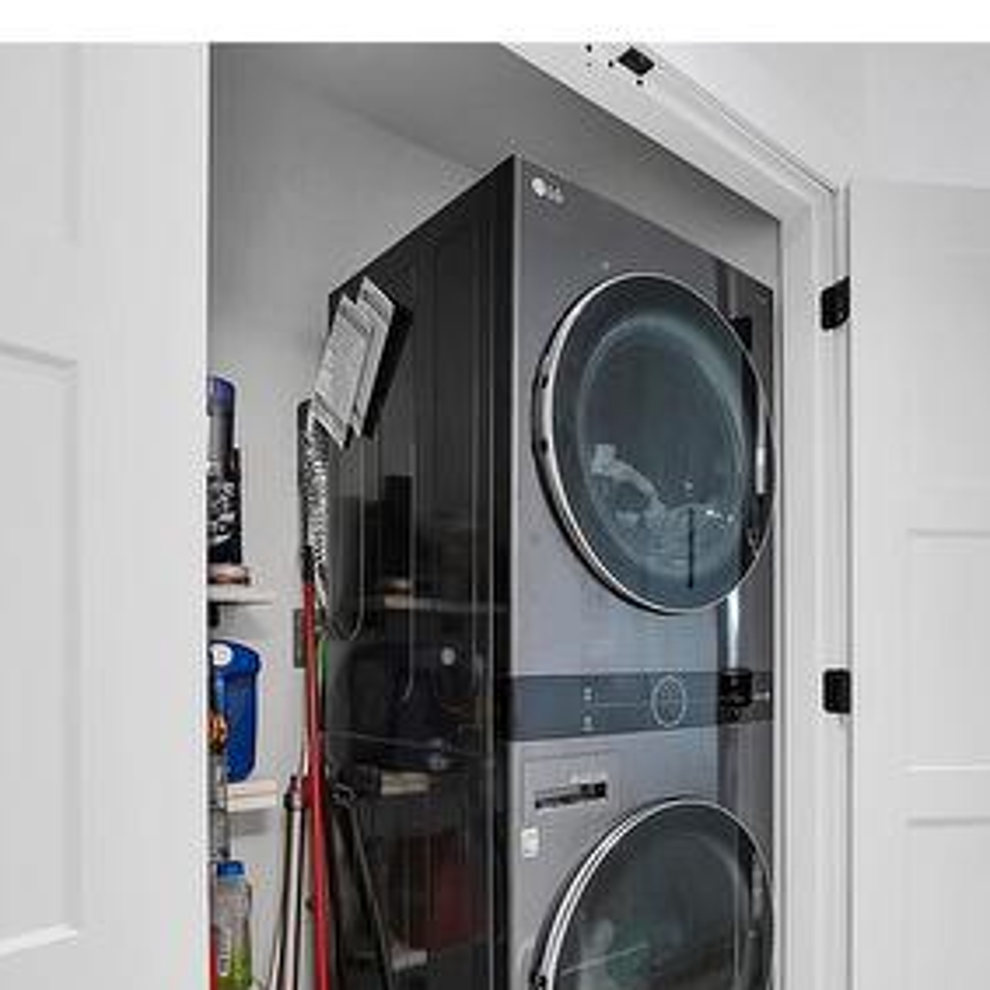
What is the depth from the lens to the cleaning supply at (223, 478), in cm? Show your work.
Edge pixels: (215, 375), (218, 580)
Actual size across the view ≈ 38.2 cm
Size in the image = sqrt((218 - 215)^2 + (580 - 375)^2) = 205 px
Focal length ≈ 900 px
Depth = focal length * actual size / size in the image = 900 * 38.2 / 205 = 167.7 cm
